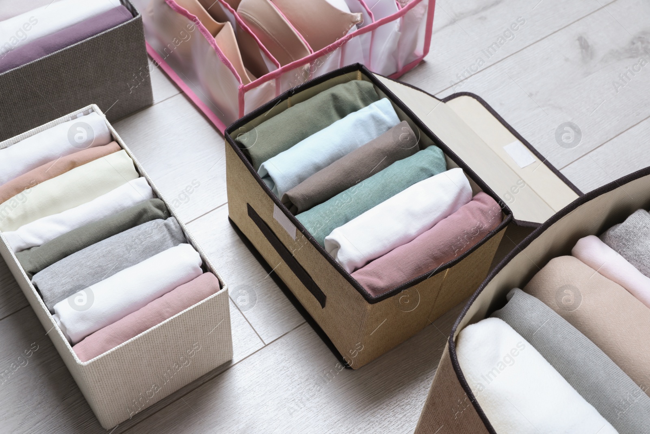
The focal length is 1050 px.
**Question:** Hey, how wide's the stack of folded clothes seen at (369, 186), in centimeters?
**Answer:** 15.5

**Question:** How far is the open storage box lid from me, looking through this camera, in centimeters?
**Answer:** 128.1

